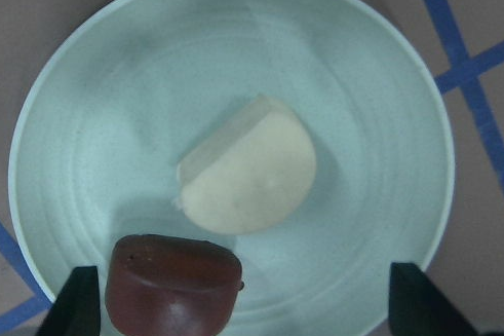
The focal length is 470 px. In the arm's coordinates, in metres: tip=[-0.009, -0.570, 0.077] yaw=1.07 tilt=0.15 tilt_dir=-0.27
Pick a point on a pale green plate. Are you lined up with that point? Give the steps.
Pale green plate: pixel (152, 73)
Going straight down, the gripper lands at: (228, 212)
Error right in the picture ≈ -0.033 m
Error up in the picture ≈ 0.056 m
Picture right, in the arm's axes = (cos(yaw), sin(yaw)) = (cos(1.07), sin(1.07)) = (0.480, 0.877)
Picture up, in the arm's axes = (-sin(yaw), cos(yaw)) = (-0.877, 0.480)
Move = error right * picture right + error up * picture up = -0.033 * (0.480, 0.877) + 0.056 * (-0.877, 0.480) = (-0.065, -0.002) m
Goal = tip + move = (-0.009, -0.570) + (-0.065, -0.002) = (-0.074, -0.572) m
Distance to move = sqrt((-0.065)^2 + (-0.002)^2) = 0.065 m
Lined up (within 0.02 m)? 0.065 >= 0.02, so no
